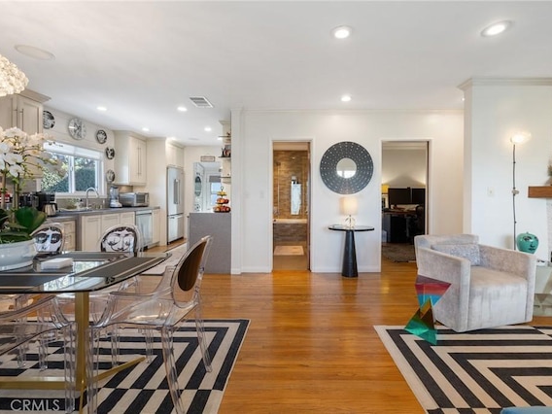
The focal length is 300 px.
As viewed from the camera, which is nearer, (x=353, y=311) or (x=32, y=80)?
(x=353, y=311)

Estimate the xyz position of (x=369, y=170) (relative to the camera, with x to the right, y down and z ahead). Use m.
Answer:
(1.48, -0.57, 4.60)

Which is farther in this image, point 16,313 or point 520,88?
point 520,88

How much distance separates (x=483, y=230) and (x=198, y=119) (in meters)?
4.74

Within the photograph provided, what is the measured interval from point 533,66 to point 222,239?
14.6ft

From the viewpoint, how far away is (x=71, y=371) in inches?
66.0

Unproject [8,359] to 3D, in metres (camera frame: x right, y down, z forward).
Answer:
(-1.95, 1.11, 2.25)

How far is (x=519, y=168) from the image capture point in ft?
11.2

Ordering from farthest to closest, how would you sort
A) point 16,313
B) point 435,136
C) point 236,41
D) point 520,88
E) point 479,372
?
point 435,136
point 520,88
point 236,41
point 479,372
point 16,313

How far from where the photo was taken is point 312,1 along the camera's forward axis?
6.87ft

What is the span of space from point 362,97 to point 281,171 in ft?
15.9

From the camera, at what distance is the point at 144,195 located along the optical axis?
6.77 meters

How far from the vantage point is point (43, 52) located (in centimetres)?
297

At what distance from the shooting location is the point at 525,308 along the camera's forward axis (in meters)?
2.57

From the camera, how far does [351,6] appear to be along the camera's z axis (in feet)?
6.97

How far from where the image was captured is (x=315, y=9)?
2168 millimetres

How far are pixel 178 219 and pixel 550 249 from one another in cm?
740

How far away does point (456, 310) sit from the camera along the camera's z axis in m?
2.47

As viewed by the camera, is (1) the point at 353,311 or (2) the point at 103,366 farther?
(1) the point at 353,311

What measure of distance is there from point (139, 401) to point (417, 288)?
7.56 feet

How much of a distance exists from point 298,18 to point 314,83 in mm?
1292

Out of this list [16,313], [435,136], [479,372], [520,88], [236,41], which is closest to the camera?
[16,313]

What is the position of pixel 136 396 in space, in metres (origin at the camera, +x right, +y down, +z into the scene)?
(-0.83, 1.12, 1.80)
